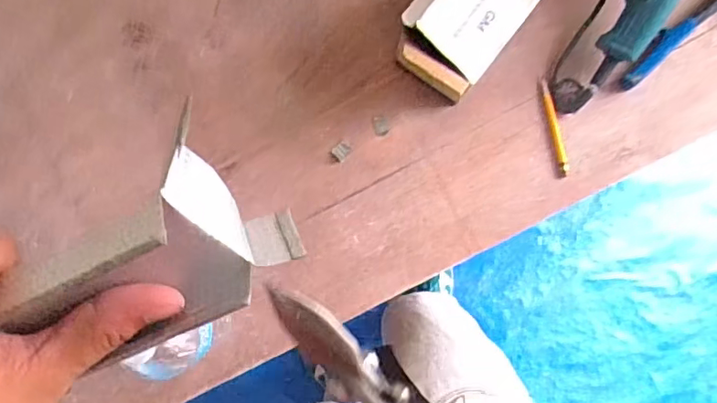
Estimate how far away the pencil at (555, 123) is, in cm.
66.5
